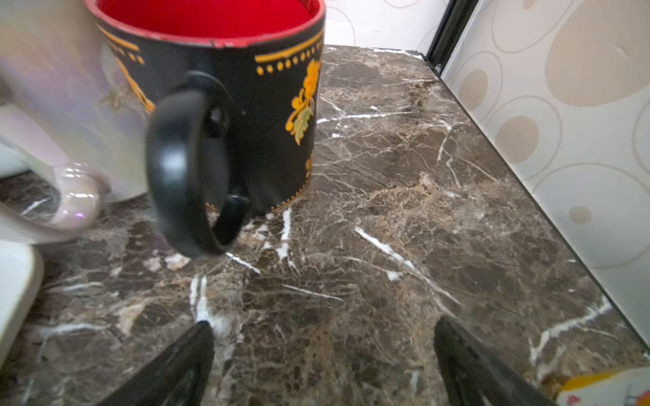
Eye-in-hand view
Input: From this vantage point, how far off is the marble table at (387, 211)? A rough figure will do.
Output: 19 centimetres
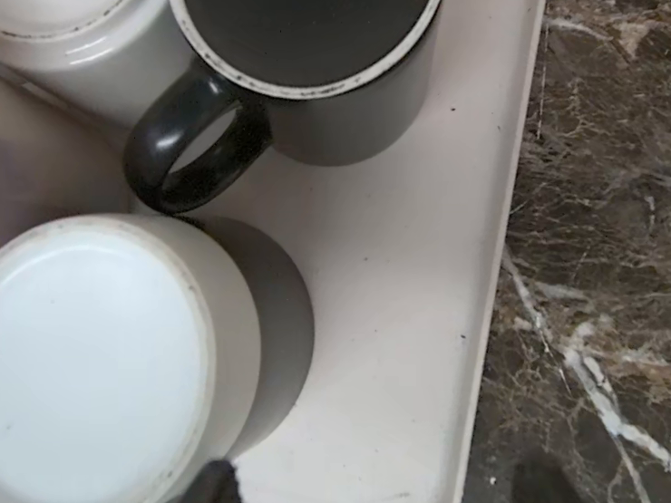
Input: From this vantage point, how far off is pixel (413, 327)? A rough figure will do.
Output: 25 centimetres
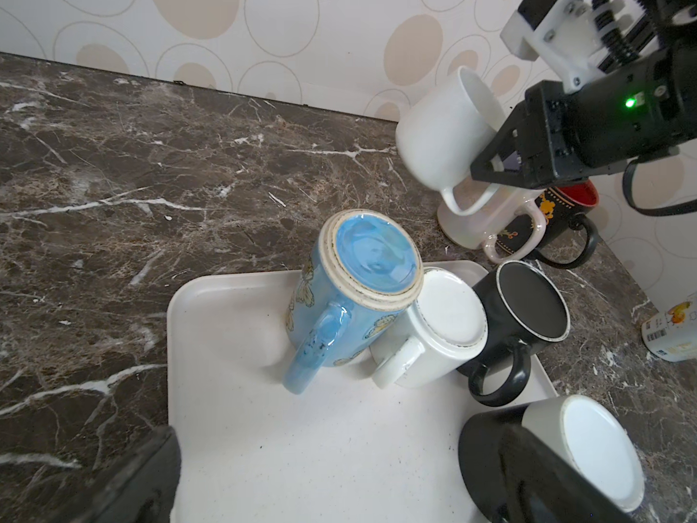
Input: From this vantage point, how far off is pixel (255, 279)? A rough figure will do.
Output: 31 centimetres
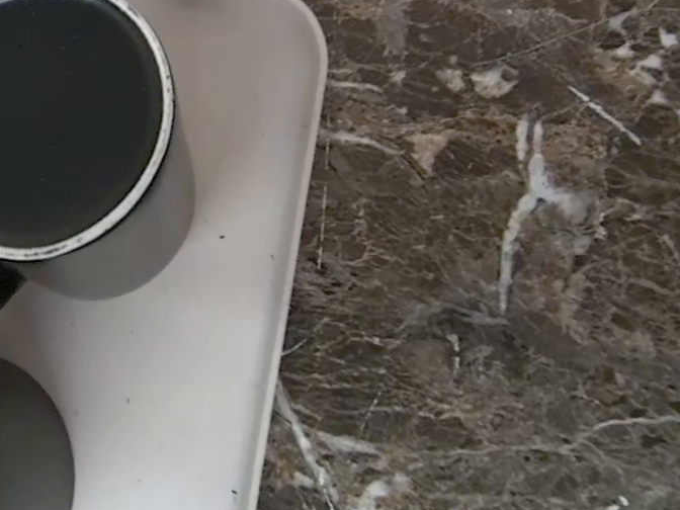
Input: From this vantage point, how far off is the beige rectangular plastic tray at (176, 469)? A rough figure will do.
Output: 25 centimetres
